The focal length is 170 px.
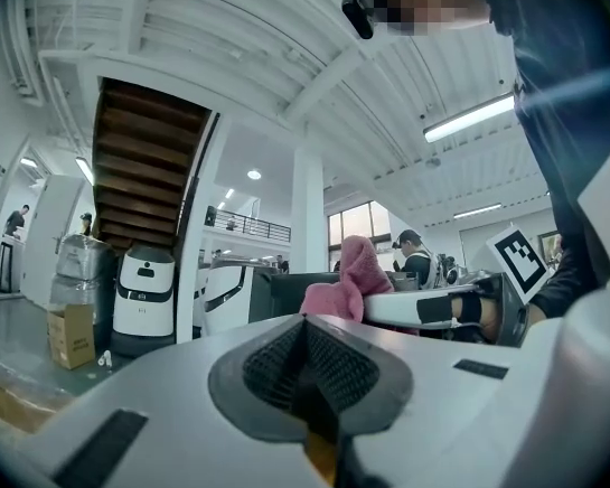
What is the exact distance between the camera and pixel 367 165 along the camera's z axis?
2.442m

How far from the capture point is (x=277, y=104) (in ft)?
4.792

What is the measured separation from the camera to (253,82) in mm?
1206

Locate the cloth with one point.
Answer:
(348, 282)

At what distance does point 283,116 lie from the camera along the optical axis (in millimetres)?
1476

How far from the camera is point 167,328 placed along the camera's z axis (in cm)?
131.7

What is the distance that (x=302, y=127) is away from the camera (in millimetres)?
1719

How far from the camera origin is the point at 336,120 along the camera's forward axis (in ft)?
5.536

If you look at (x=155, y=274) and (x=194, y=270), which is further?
(x=155, y=274)

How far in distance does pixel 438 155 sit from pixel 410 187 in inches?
39.71

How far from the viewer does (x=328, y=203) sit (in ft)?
26.354

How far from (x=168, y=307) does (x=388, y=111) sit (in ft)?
10.311

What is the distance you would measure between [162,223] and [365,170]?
3295 mm

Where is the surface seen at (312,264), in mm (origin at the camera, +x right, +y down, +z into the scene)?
(67, 178, 1443)

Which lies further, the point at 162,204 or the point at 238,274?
the point at 162,204

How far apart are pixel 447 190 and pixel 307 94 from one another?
11.337 feet

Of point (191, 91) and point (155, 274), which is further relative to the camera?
point (155, 274)

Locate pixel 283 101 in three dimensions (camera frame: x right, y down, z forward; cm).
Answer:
(-22.3, -153.4, 146.2)
